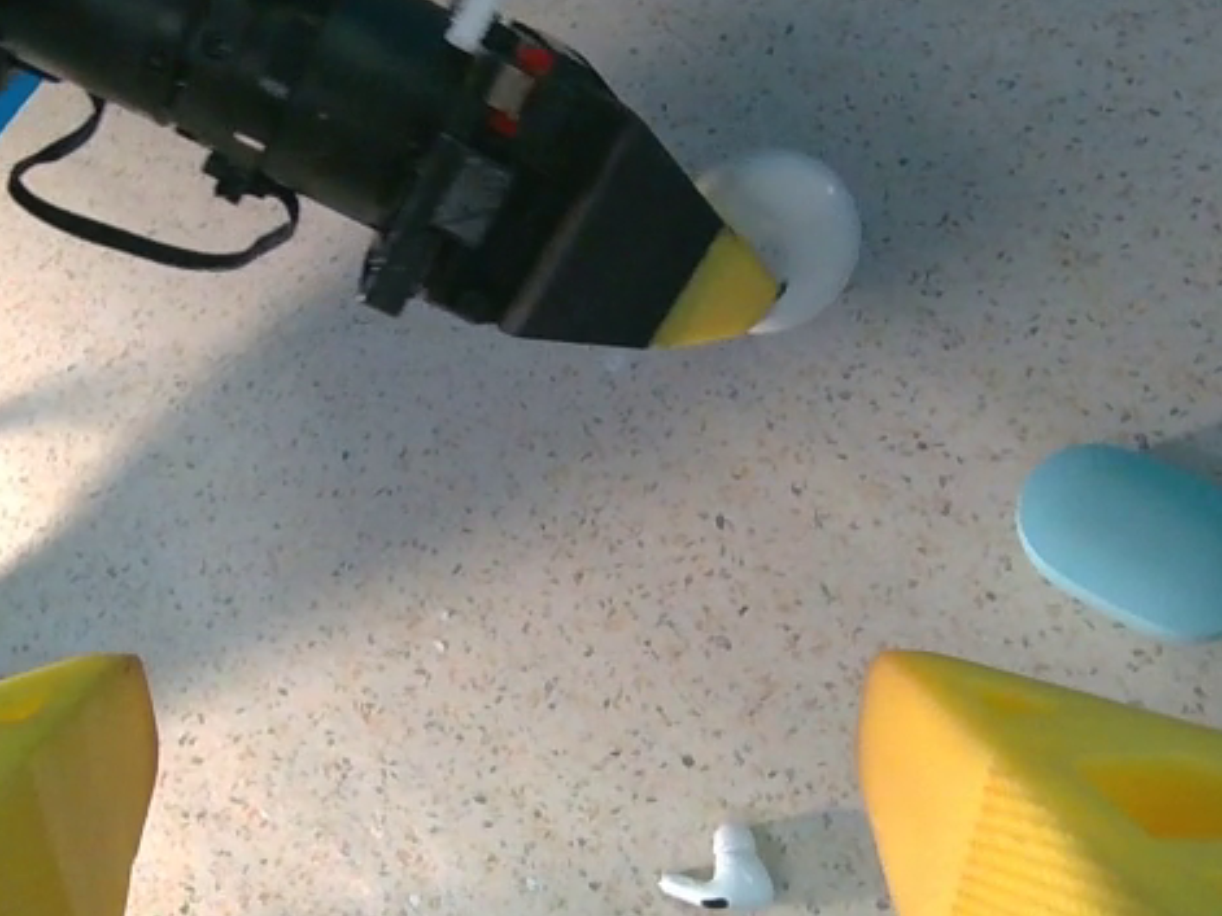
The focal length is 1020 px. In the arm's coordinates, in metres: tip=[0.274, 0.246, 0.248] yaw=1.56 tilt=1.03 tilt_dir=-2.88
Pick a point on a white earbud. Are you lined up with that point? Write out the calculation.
White earbud: at (740, 888)
Where the gripper would land if lowered straight down: (857, 834)
Error right in the picture ≈ -0.032 m
Error up in the picture ≈ -0.013 m
Picture right, in the arm's axes = (cos(yaw), sin(yaw)) = (cos(1.56), sin(1.56)) = (0.011, 1.000)
Picture up, in the arm's axes = (-sin(yaw), cos(yaw)) = (-1.000, 0.011)
Move = error right * picture right + error up * picture up = -0.032 * (0.011, 1.000) + (-0.013) * (-1.000, 0.011) = (0.013, -0.032) m
New position = tip + move = (0.274, 0.246) + (0.013, -0.032) = (0.287, 0.214) m
Distance to move = sqrt(0.013^2 + (-0.032)^2) = 0.035 m
Lined up (within 0.02 m)? 0.035 >= 0.02, so no
